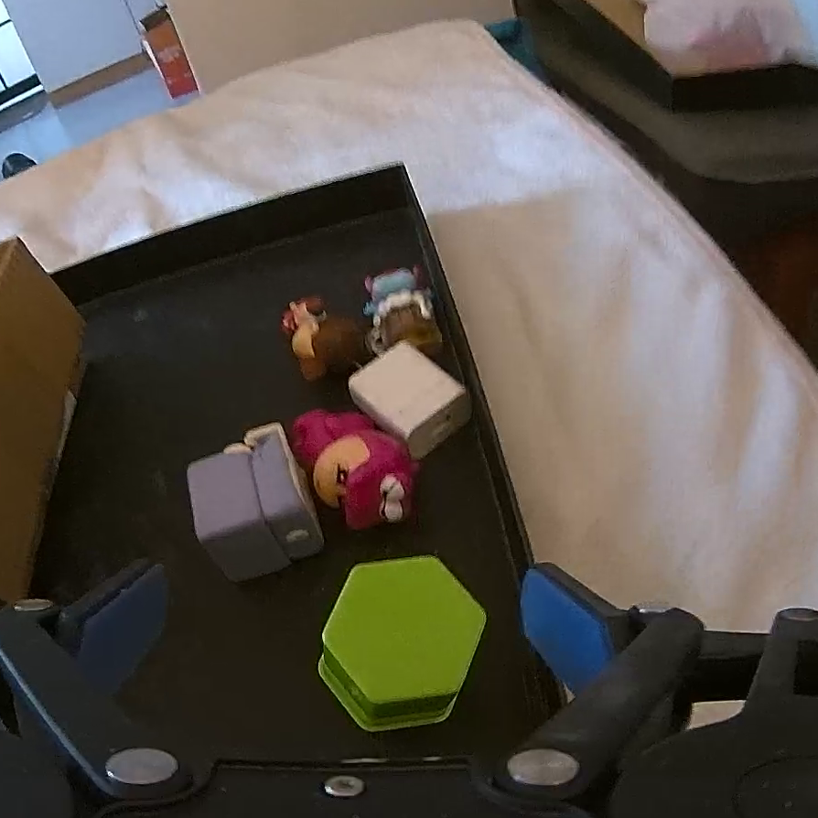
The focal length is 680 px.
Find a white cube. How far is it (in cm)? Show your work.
Position in the image: (406, 398)
Endpoints: (371, 360), (452, 434)
Span in the image = sqrt((452 - 371)^2 + (434 - 360)^2) = 110 px
Real span: about 5.3 cm
Distance = focal length * real span / span in the image = 680 * 5.3 / 110 = 32.8 cm
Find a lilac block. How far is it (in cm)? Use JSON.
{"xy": [242, 507], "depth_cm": 26.0}
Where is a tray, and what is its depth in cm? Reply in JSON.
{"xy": [161, 350], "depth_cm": 40.1}
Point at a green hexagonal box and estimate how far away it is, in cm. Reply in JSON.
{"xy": [403, 648], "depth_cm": 19.9}
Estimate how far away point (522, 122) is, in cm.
47.6
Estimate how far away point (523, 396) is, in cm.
30.7
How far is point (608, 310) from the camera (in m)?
0.32
